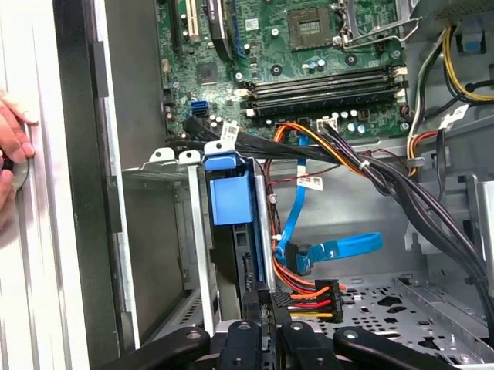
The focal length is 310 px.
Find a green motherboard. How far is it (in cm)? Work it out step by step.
Location: (282, 38)
Edges: (162, 69), (391, 69)
Size in pixels = 391 - 162 = 229 px
Actual size ≈ 23.0 cm
Distance = focal length * actual size / size in pixels = 310 * 23.0 / 229 = 31.1 cm
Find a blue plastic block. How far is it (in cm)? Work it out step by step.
Location: (230, 193)
Edges: (228, 178), (233, 224)
Size in pixels = sqrt((233 - 228)^2 + (224 - 178)^2) = 46 px
Actual size ≈ 2.6 cm
Distance = focal length * actual size / size in pixels = 310 * 2.6 / 46 = 17.5 cm
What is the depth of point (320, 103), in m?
0.289
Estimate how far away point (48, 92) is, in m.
0.359
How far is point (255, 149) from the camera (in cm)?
25.2
